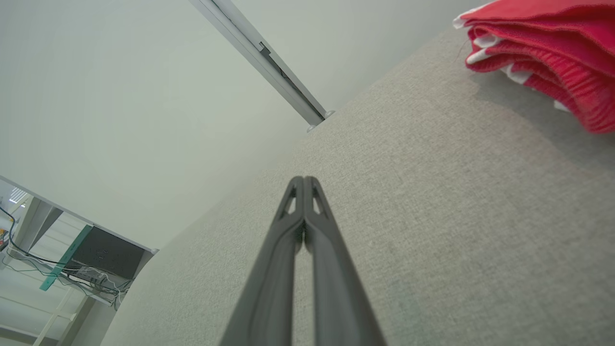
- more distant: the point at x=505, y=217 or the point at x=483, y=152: The point at x=483, y=152
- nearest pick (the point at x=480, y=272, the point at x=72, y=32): The point at x=480, y=272
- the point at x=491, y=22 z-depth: 15 centimeters
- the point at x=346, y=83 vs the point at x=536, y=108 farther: The point at x=346, y=83
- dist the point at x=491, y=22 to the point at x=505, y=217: 13 centimeters
